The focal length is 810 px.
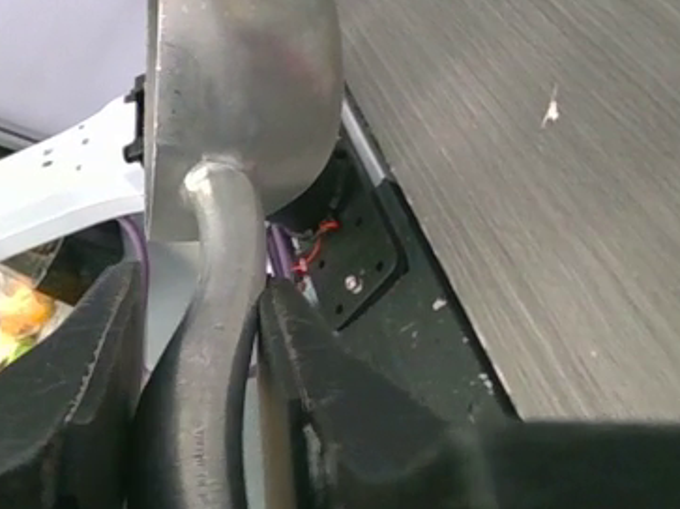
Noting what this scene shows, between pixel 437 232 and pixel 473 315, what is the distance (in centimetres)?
6.1

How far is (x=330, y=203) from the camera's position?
0.543 meters

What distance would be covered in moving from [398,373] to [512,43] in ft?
0.649

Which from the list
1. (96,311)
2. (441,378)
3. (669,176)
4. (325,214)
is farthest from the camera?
(325,214)

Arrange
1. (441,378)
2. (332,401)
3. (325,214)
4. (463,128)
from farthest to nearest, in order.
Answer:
(325,214) → (463,128) → (441,378) → (332,401)

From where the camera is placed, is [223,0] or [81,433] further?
[223,0]

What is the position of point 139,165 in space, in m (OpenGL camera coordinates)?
(-0.119, 0.053, -0.468)

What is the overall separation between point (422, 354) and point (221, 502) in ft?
1.190

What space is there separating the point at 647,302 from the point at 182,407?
29.8 cm

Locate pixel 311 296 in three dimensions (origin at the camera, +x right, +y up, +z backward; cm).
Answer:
(-2.1, -2.8, -55.3)

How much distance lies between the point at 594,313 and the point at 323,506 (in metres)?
0.338

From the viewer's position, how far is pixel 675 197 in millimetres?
371

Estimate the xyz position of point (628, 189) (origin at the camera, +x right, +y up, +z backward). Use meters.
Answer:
(0.129, 0.030, -0.389)

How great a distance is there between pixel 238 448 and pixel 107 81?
2.466 ft

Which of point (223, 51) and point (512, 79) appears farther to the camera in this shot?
point (512, 79)

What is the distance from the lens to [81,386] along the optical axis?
0.088 meters

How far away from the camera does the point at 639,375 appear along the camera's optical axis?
36.2 centimetres

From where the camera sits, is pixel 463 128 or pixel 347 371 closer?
pixel 347 371

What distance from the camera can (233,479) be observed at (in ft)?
0.348

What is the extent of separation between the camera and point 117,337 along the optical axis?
10.6 cm

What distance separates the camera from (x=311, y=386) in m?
0.092

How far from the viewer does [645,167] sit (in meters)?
0.386

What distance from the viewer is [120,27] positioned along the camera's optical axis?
2.490 feet
